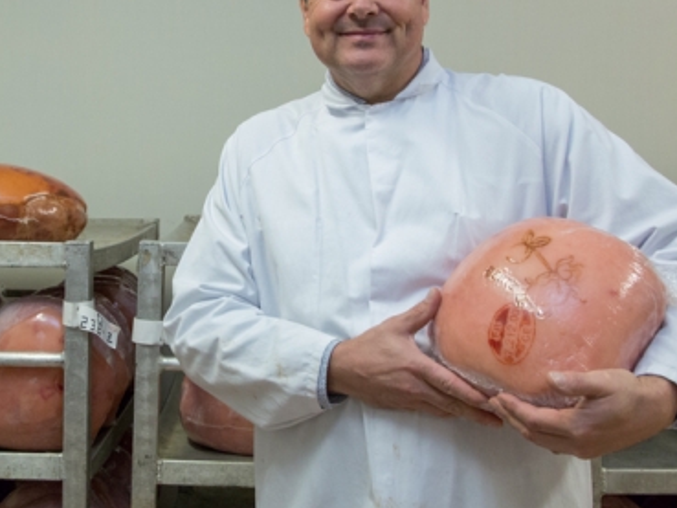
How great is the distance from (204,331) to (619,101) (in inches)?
62.1

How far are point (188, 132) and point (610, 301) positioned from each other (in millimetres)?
1436

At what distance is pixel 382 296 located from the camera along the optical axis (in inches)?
41.1

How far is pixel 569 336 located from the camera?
863 mm

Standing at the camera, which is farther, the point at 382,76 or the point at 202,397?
the point at 202,397

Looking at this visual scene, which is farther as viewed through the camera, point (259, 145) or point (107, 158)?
point (107, 158)

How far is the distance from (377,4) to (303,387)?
0.52 meters

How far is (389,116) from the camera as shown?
113cm

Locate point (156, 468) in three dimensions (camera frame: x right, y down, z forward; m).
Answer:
(-0.31, 0.37, 1.30)

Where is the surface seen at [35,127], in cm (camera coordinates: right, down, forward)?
(-83, -35, 202)

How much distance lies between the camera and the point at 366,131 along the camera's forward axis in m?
1.12

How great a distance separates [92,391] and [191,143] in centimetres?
94

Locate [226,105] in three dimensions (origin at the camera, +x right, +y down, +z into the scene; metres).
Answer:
(-0.31, -0.41, 2.08)

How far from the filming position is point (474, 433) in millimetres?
1034

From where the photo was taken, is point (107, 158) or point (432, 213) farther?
point (107, 158)

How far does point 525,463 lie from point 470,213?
330 millimetres

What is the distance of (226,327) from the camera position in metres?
1.01

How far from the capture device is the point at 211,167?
6.88 ft

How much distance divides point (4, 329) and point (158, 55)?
1018 mm

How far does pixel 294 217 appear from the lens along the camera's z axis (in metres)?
1.08

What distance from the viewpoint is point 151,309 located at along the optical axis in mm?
1268

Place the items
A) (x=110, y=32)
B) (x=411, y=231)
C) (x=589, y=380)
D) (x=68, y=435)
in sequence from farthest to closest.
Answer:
(x=110, y=32) > (x=68, y=435) > (x=411, y=231) > (x=589, y=380)

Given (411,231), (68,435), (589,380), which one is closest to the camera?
(589,380)
